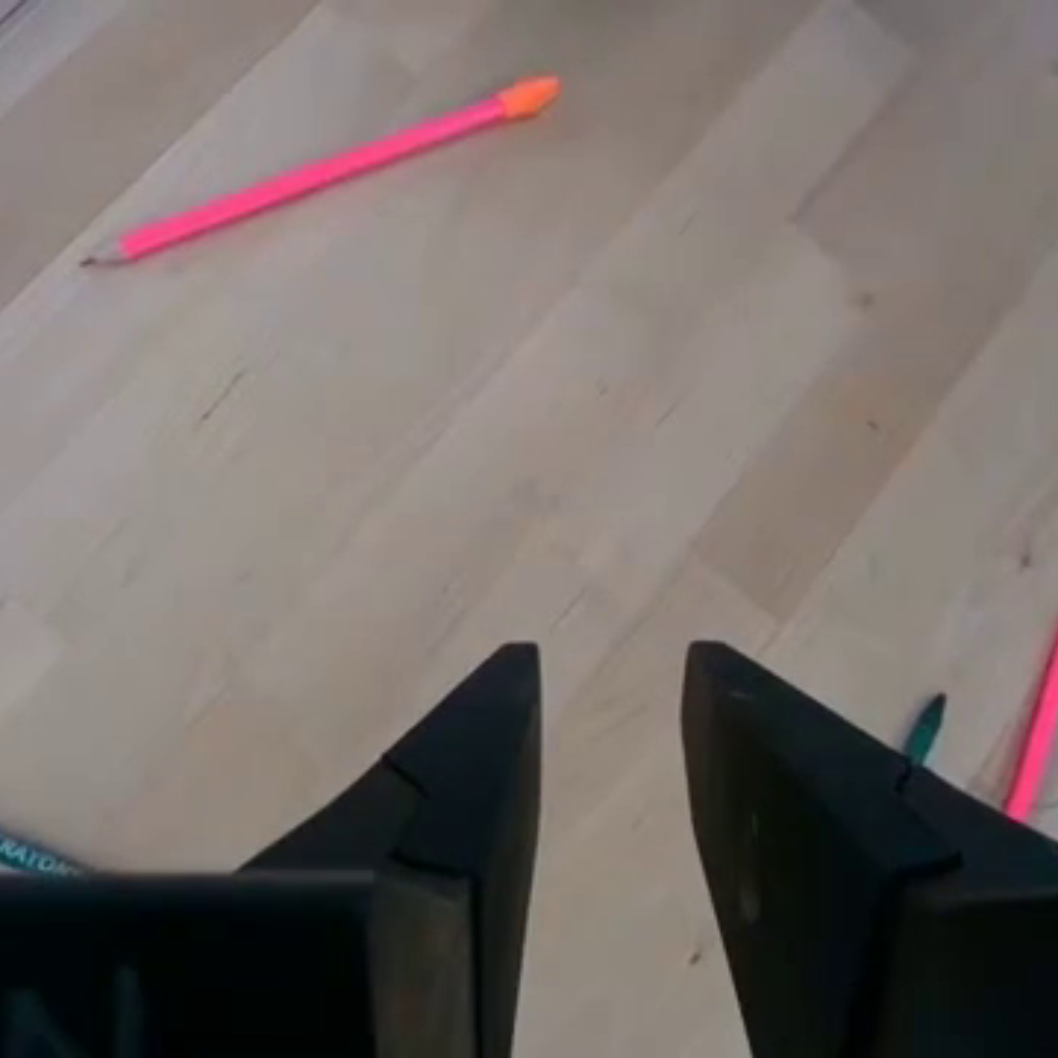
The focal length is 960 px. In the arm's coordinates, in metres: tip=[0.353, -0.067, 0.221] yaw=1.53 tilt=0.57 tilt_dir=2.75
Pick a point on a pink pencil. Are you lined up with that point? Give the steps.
Pink pencil: at (524, 98)
Spot straight below the gripper: (413, 715)
Gap right in the picture: about 0.036 m
Gap up in the picture: about 0.232 m
Picture right, in the arm's axes = (cos(yaw), sin(yaw)) = (cos(1.53), sin(1.53)) = (0.041, 0.999)
Picture up, in the arm's axes = (-sin(yaw), cos(yaw)) = (-0.999, 0.041)
Move = gap right * picture right + gap up * picture up = 0.036 * (0.041, 0.999) + 0.232 * (-0.999, 0.041) = (-0.230, 0.045) m
Target = tip + move = (0.353, -0.067) + (-0.230, 0.045) = (0.123, -0.022) m
Distance to move = sqrt((-0.230)^2 + 0.045^2) = 0.234 m
Lined up (within 0.02 m)? 0.234 >= 0.02, so no
